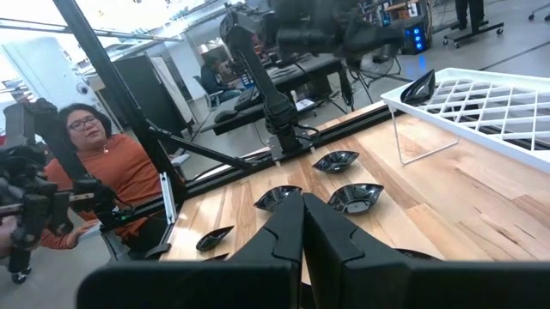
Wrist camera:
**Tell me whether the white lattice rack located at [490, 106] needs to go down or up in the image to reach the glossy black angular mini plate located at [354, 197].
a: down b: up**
a: down

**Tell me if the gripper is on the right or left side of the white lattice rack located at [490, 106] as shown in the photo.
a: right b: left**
b: left

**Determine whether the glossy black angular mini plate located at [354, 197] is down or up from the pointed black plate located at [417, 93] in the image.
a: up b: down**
b: down

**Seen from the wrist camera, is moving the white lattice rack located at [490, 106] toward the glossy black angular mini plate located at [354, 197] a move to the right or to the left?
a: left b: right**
a: left

